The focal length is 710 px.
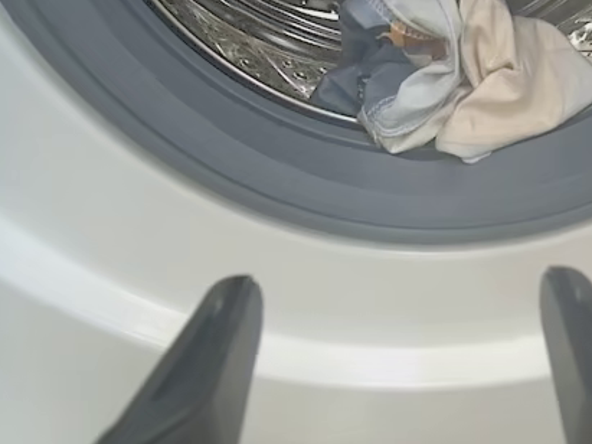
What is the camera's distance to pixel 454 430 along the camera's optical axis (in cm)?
35.8

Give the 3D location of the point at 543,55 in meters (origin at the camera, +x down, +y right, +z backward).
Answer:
(-0.078, 0.116, -0.316)

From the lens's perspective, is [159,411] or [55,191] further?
[55,191]

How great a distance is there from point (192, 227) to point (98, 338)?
0.209 feet

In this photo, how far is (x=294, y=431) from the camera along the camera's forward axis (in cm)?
35.9

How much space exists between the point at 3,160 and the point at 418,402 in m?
0.21

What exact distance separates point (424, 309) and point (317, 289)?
0.164 ft

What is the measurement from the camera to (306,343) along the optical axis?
33.4 centimetres

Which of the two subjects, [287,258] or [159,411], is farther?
[287,258]

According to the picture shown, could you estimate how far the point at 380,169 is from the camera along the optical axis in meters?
0.29

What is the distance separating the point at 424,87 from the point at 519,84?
0.04 m

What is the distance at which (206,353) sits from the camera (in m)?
0.09

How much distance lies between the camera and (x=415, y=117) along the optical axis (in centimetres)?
30.9

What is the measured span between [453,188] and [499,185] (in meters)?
0.02

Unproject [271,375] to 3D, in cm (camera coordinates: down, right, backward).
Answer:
(6.9, -1.0, -33.3)

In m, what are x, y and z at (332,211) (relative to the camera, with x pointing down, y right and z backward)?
(-0.004, 0.015, -0.288)

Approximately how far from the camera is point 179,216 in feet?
0.95

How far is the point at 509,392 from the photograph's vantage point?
1.106 ft

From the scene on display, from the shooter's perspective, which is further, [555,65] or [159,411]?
[555,65]

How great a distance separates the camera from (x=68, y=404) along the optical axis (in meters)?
0.34

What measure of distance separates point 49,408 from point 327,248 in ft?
0.49
